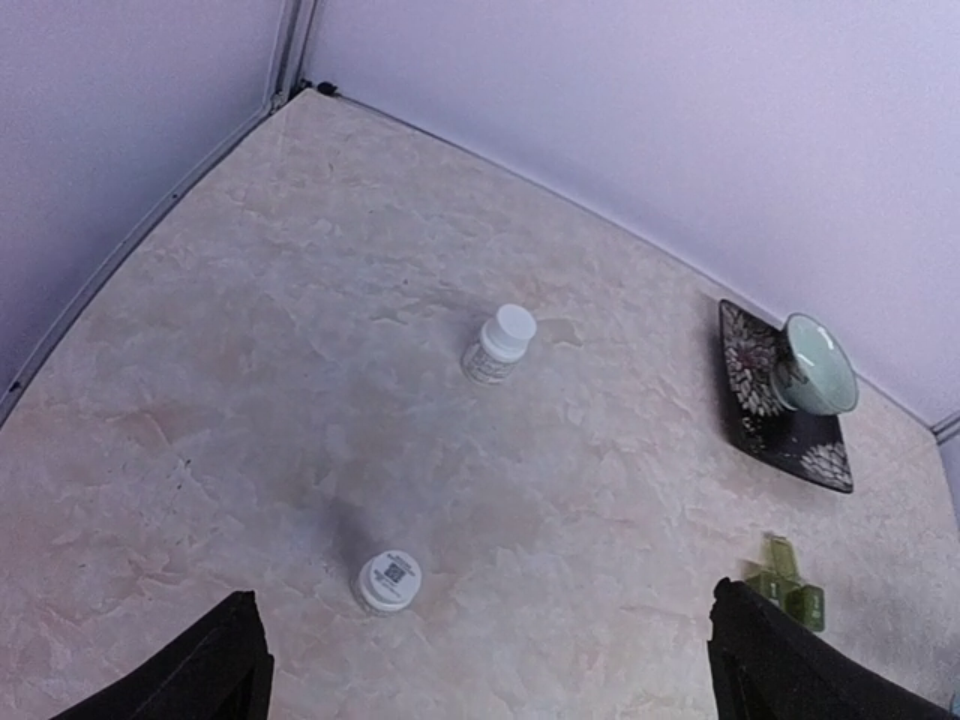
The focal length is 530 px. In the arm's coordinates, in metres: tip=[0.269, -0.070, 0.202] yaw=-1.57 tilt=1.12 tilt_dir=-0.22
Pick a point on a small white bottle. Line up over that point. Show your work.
Small white bottle: pixel (498, 348)
Where the gripper would land: (339, 659)
Error right in the picture: about 0.078 m
Error up in the picture: about 0.193 m
Picture right, in the arm's axes = (cos(yaw), sin(yaw)) = (cos(-1.57), sin(-1.57)) = (0.001, -1.000)
Picture up, in the arm's axes = (-sin(yaw), cos(yaw)) = (1.000, 0.001)
Move = error right * picture right + error up * picture up = 0.078 * (0.001, -1.000) + 0.193 * (1.000, 0.001) = (0.193, -0.078) m
Goal = tip + move = (0.269, -0.070) + (0.193, -0.078) = (0.462, -0.148) m
Distance to move = sqrt(0.193^2 + (-0.078)^2) = 0.208 m
Lined up before the move (within 0.02 m)? 0.208 >= 0.02, so no
